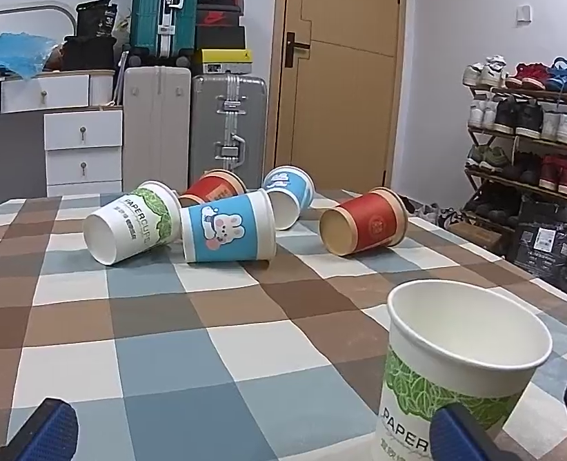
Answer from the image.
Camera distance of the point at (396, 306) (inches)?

It's roughly 6.8 inches from the lens.

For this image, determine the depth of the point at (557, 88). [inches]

Depth: 61.1 inches.

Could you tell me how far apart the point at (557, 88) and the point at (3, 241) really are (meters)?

It comes to 2.048 meters.

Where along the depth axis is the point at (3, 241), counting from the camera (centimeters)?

Close to 43.1 centimeters.

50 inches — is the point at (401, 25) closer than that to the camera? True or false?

false

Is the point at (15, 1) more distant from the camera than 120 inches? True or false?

false

